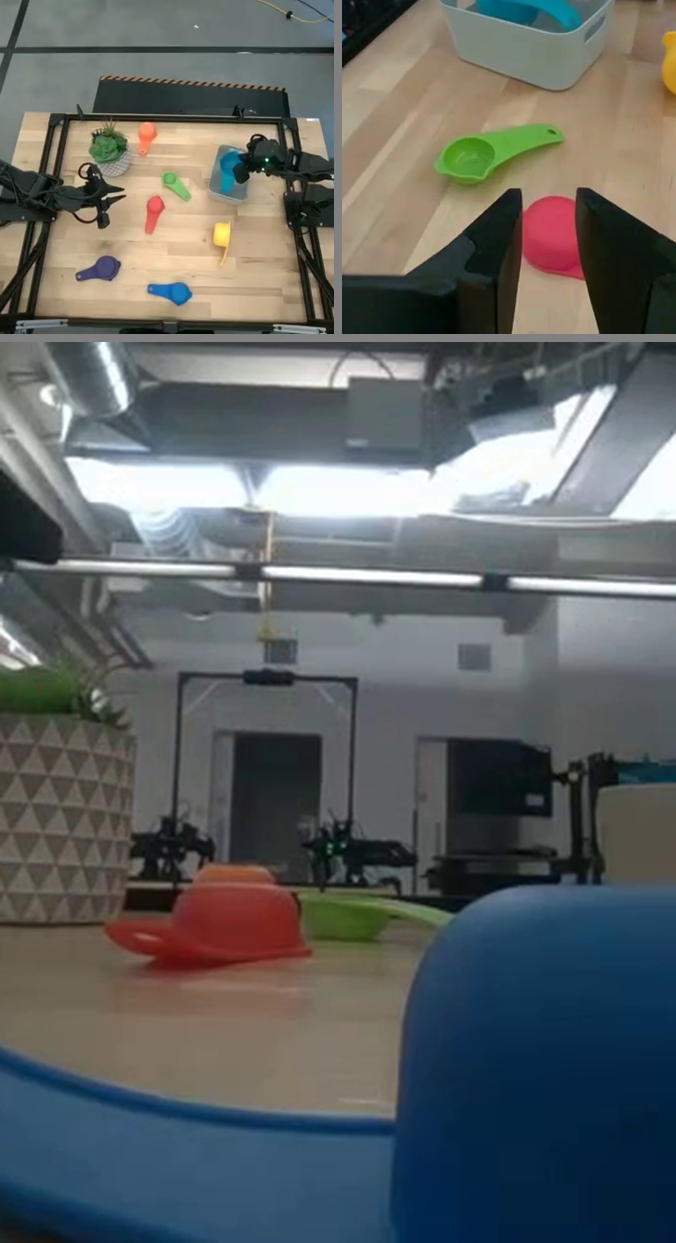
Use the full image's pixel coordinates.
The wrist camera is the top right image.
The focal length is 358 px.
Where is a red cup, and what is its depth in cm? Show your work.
Position in the image: (551, 234)
Edges: (544, 197), (554, 273)
Size in pixels = √((554 − 544)² + (273 − 197)²) = 77 px
True size ≈ 5.9 cm
Depth = focal length × true size ÷ size in pixels = 358 × 5.9 ÷ 77 = 27.4 cm
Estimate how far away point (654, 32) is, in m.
0.511
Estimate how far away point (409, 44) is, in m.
0.533
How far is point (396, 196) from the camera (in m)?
0.337
